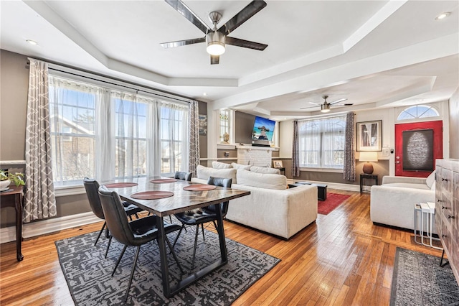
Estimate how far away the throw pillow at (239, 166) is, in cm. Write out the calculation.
Opposite edges: (231, 164), (250, 168)
True span ≈ 38.1 cm
Span in pixels = √((250 − 231)² + (168 − 164)²) = 19 px
Focal length ≈ 190 px
Distance from the camera = focal length × true span / span in pixels = 190 × 38.1 / 19 = 381.0 cm
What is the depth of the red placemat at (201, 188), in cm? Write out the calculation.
Opposite edges: (183, 188), (215, 186)
True span ≈ 38.3 cm
Span in pixels = √((215 − 183)² + (188 − 186)²) = 32 px
Distance from the camera = focal length × true span / span in pixels = 190 × 38.3 / 32 = 227.4 cm
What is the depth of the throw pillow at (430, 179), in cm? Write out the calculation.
Opposite edges: (433, 171), (433, 189)
True span ≈ 32.2 cm
Span in pixels = 189 − 171 = 18 px
Distance from the camera = focal length × true span / span in pixels = 190 × 32.2 / 18 = 339.9 cm
